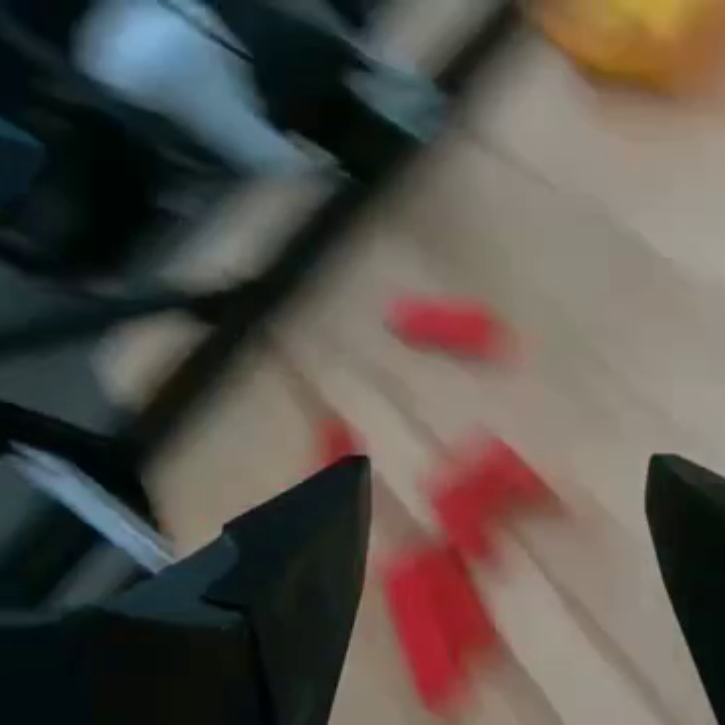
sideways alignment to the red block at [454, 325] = Left: 0.009 meters
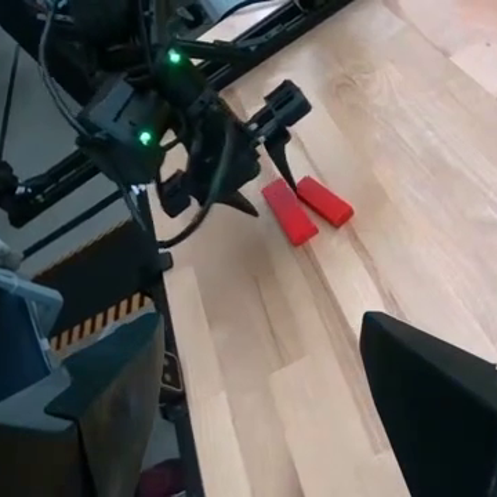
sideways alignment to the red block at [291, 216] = Right: 0.066 meters
